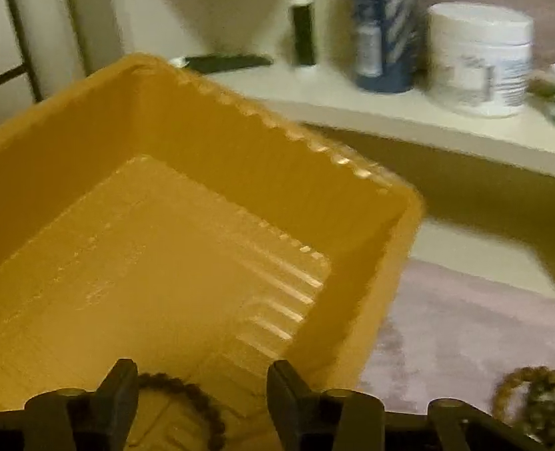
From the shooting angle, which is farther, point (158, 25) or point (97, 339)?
point (158, 25)

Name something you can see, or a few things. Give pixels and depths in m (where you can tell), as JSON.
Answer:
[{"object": "tray", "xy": [44, 165], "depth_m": 0.264}, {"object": "bracelet", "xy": [215, 421]}]

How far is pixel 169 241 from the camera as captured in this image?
30.4 cm

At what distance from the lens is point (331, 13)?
1.176ft

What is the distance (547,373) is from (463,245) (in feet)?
0.43

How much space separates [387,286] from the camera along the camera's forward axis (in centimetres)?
24.3

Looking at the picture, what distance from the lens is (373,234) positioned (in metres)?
0.31

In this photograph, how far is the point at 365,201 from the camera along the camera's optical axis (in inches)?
12.08

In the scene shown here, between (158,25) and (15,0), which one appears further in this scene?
(15,0)

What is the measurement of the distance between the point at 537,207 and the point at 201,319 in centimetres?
26.7

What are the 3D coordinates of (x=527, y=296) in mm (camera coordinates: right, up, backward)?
(163, -43, -292)

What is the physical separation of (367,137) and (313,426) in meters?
0.33

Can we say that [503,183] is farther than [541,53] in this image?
Yes

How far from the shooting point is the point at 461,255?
0.34 metres

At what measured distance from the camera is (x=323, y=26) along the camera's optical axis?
36.8 cm

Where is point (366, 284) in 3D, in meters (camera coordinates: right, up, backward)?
(0.045, -0.029, -0.250)

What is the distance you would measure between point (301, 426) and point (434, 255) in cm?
27.0

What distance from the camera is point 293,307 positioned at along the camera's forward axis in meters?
0.29
